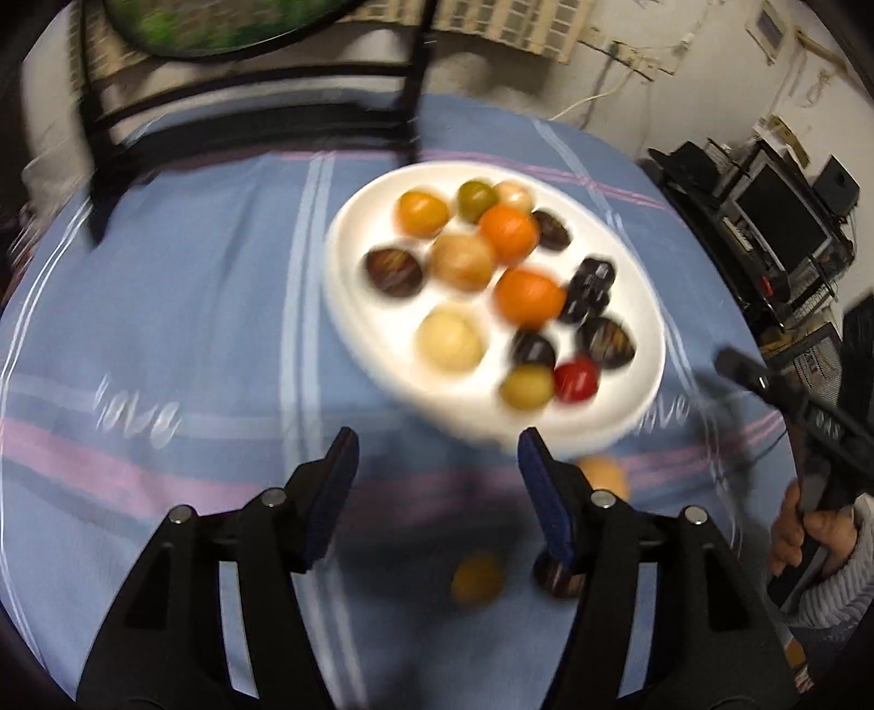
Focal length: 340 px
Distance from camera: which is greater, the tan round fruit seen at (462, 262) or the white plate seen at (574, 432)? Probably the tan round fruit.
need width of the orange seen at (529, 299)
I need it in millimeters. My estimate is 45 mm.
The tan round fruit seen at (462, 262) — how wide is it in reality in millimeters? Roughly 44 mm.
